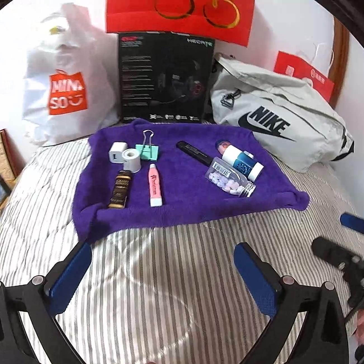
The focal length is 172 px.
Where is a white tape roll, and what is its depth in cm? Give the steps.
Position in the image: (132, 160)
Edges: (130, 148), (133, 173)
Size in the image = √((133 - 130)² + (173 - 148)²) = 25 px
Physical size ≈ 4.1 cm
Depth = focal length · physical size / size in the image = 172 · 4.1 / 25 = 28.2 cm
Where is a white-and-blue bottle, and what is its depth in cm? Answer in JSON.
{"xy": [242, 162], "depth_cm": 27.4}
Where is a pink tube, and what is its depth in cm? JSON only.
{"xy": [156, 185], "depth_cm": 25.2}
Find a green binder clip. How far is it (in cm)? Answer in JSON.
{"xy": [148, 150], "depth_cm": 30.1}
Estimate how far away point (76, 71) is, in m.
0.21
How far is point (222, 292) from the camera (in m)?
0.17
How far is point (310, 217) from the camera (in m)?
0.24
